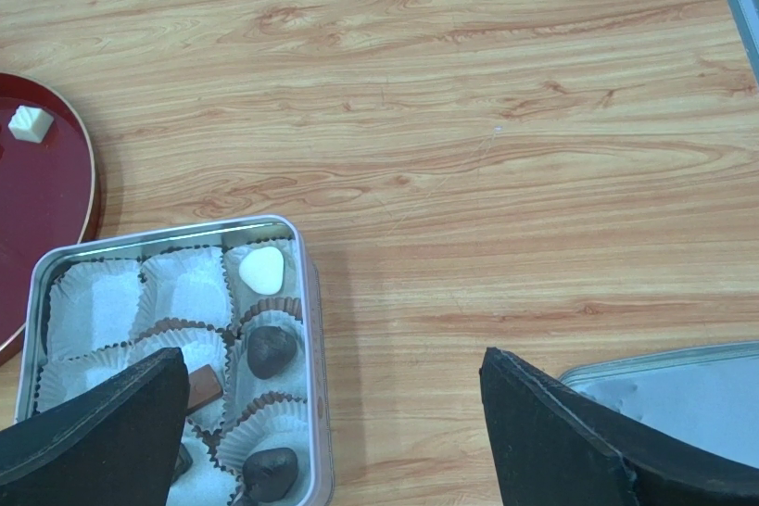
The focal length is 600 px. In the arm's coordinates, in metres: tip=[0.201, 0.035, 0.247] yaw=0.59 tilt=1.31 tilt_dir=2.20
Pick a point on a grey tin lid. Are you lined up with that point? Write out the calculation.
Grey tin lid: at (752, 409)
Where the gripper would land if lowered straight down: (390, 480)
Error right in the image ≈ 0.213 m
Error up in the image ≈ 0.036 m
Image right, in the arm's axes = (cos(yaw), sin(yaw)) = (cos(0.59), sin(0.59)) = (0.831, 0.556)
Image up, in the arm's axes = (-sin(yaw), cos(yaw)) = (-0.556, 0.831)
Move = error right * image right + error up * image up = 0.213 * (0.831, 0.556) + 0.036 * (-0.556, 0.831) = (0.157, 0.148) m
Goal = tip + move = (0.201, 0.035) + (0.157, 0.148) = (0.358, 0.183) m
Distance to move = sqrt(0.157^2 + 0.148^2) = 0.216 m
Lined up (within 0.02 m)? 0.216 >= 0.02, so no
